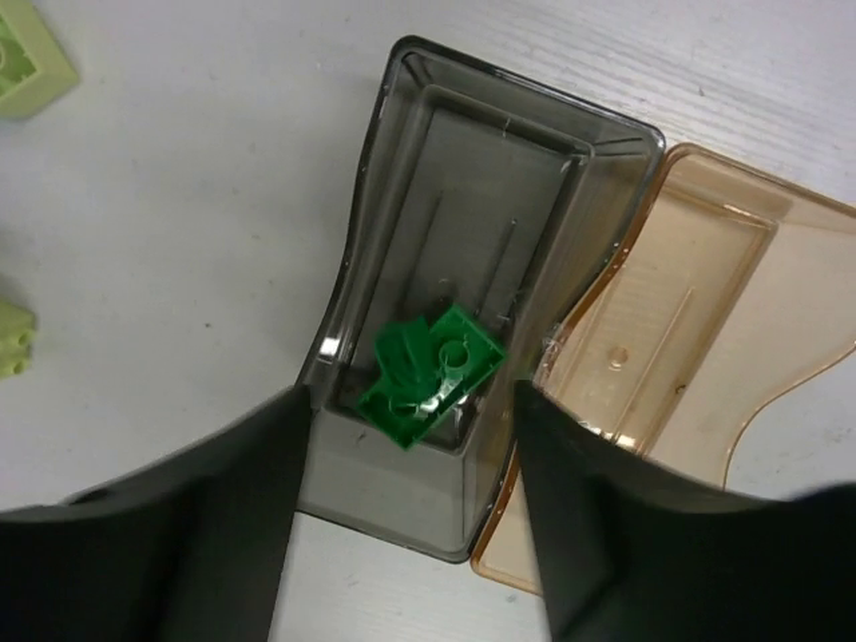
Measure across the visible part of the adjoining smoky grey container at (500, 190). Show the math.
Actual size ~ 15.7 cm
Edge pixels: (367, 532), (534, 82)
Size in the image = sqrt((534 - 367)**2 + (532 - 82)**2) = 480 px
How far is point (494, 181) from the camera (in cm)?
21.2
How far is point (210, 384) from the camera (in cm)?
25.0
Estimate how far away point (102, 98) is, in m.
0.213
